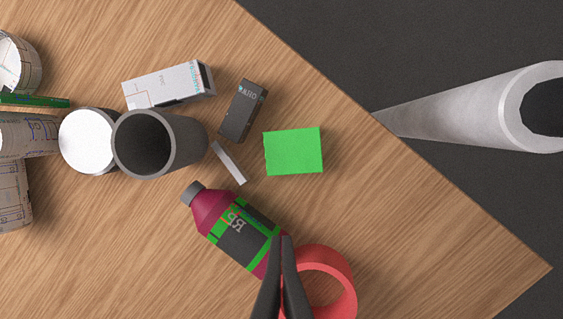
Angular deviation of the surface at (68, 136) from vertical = 90°
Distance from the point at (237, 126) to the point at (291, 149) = 66 millimetres
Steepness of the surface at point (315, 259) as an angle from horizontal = 89°
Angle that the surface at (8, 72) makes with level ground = 0°
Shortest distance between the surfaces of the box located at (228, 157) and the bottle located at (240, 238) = 10 millimetres
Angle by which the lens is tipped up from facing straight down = 11°
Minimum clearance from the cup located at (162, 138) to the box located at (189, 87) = 11 millimetres
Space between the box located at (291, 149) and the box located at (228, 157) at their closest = 26 millimetres
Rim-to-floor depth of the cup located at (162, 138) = 82 millimetres
